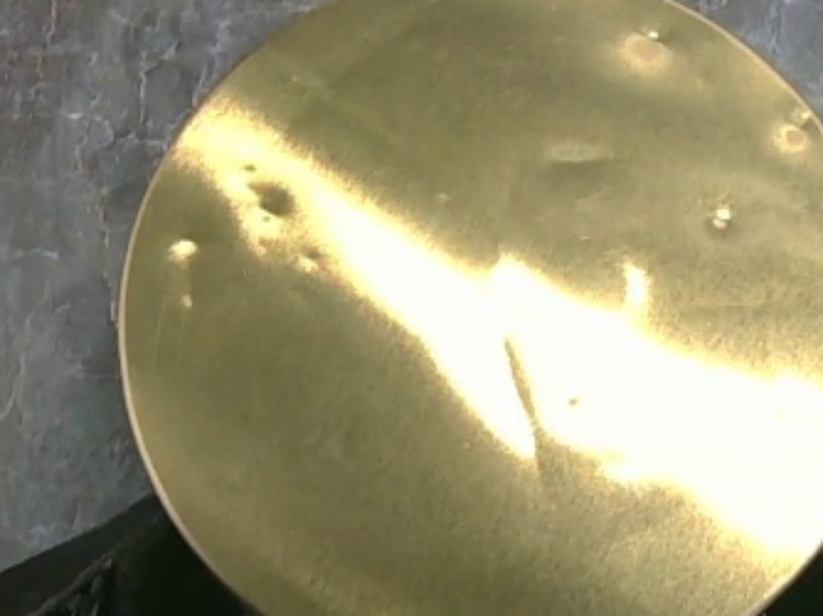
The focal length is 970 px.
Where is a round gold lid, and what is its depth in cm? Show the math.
Pixel: (508, 304)
Edge pixels: (209, 97), (798, 568)
Apparent span = √((798 - 209)² + (568 - 97)²) = 754 px
True span ≈ 8.0 cm
Distance = focal length × true span / apparent span = 970 × 8.0 / 754 = 10.3 cm
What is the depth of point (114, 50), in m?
0.183
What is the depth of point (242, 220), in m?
0.103
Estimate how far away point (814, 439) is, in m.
0.099
